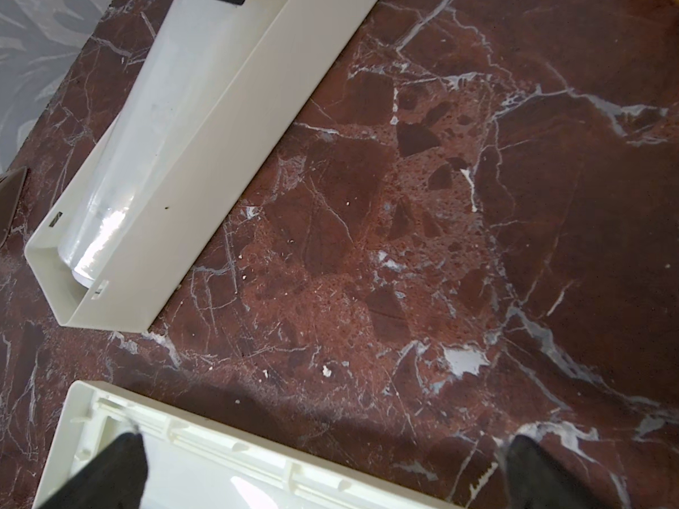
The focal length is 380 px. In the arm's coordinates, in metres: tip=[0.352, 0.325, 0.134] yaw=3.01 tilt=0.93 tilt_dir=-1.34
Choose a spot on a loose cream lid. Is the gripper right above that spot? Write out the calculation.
Loose cream lid: pixel (260, 484)
Where the gripper would land: (422, 423)
Error right in the image ≈ -0.095 m
Error up in the image ≈ -0.032 m
Image right, in the arm's axes = (cos(yaw), sin(yaw)) = (cos(3.01), sin(3.01)) = (-0.991, 0.131)
Image up, in the arm's axes = (-sin(yaw), cos(yaw)) = (-0.131, -0.991)
Move = error right · image right + error up · image up = -0.095 · (-0.991, 0.131) + (-0.032) · (-0.131, -0.991) = (0.098, 0.019) m
New position = tip + move = (0.352, 0.325) + (0.098, 0.019) = (0.450, 0.344) m
Length of the move = √(0.098² + 0.019²) = 0.100 m
Lined up (within 0.02 m)? 0.100 ≥ 0.02, so no
